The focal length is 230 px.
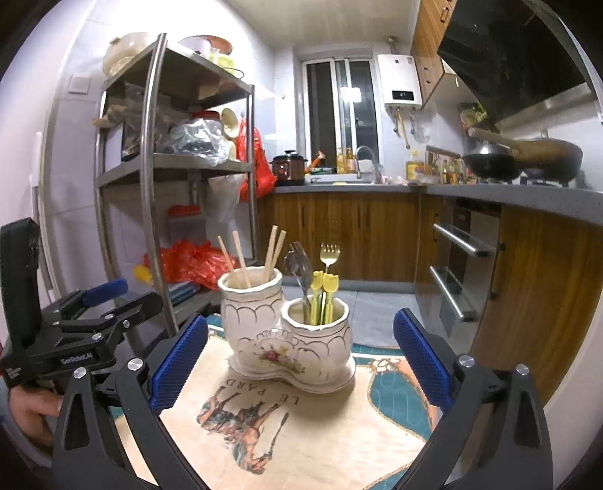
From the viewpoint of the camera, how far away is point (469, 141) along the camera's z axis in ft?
4.39

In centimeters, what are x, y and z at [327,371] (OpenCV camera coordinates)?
(3.1, 14.6, 24.8)

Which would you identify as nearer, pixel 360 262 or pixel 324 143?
pixel 360 262

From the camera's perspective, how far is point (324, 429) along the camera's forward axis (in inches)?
8.27

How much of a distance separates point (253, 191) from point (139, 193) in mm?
503

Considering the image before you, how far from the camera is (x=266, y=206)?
1757 millimetres

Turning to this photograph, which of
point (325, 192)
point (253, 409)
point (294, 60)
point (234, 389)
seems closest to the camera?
point (253, 409)

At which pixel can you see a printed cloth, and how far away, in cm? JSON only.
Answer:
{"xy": [320, 426], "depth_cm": 21.5}

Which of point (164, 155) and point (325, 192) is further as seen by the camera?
point (325, 192)

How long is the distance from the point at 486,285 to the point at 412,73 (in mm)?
1993

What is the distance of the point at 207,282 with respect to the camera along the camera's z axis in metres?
0.71

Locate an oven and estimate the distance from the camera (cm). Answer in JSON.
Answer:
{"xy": [463, 259], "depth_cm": 68.0}

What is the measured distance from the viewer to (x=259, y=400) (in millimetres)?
257

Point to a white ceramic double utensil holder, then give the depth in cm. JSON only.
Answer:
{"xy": [286, 339], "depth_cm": 25.4}

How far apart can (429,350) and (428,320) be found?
126.1cm

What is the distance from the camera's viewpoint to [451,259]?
0.81 metres

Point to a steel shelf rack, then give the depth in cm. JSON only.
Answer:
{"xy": [150, 169], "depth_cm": 45.5}

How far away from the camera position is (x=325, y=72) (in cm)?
194.9

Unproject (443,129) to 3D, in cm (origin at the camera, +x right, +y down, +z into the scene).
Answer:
(117.3, -99.5, 147.1)

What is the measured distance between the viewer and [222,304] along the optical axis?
27.8 centimetres

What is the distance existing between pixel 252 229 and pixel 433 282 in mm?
949
